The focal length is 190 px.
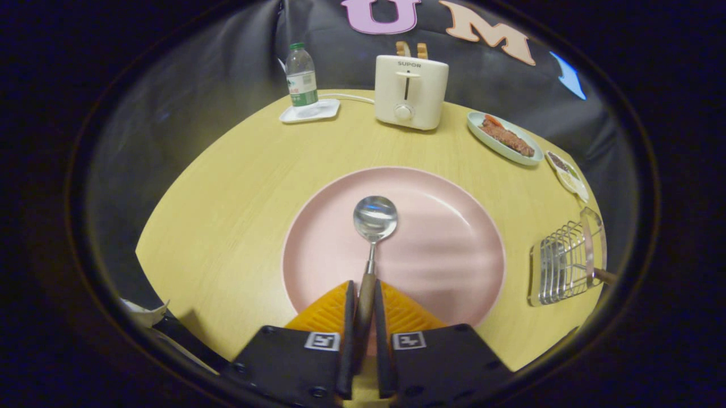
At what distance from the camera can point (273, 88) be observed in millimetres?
562

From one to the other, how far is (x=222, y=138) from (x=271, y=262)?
447 millimetres

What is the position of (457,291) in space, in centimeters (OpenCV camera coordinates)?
(8.6, 8.8, 14.6)

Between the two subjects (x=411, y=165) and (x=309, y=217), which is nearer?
(x=309, y=217)

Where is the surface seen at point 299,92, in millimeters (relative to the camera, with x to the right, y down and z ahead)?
(-146, -296, 303)

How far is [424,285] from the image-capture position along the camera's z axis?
15.4 cm

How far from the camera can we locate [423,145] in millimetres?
292

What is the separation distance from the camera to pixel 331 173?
247mm

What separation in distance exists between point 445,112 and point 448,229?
40.8cm

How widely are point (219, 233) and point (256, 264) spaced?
8.9 centimetres

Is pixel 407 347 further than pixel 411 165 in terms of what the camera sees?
No

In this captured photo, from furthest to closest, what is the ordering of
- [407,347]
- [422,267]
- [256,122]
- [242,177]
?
[256,122] → [242,177] → [422,267] → [407,347]

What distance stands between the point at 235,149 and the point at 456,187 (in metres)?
0.419

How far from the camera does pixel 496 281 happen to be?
133 millimetres

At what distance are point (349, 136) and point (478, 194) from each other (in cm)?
23.9

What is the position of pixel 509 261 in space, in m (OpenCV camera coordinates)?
(0.170, 0.069, 0.166)

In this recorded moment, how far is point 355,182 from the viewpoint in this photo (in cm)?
20.3

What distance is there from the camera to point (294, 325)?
77 mm

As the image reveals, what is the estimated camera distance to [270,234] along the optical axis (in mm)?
191

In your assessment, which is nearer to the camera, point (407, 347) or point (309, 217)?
point (407, 347)

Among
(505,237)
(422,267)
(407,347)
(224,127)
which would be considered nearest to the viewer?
(407,347)

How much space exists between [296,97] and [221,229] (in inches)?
13.42

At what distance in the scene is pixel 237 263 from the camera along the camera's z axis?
0.169 m
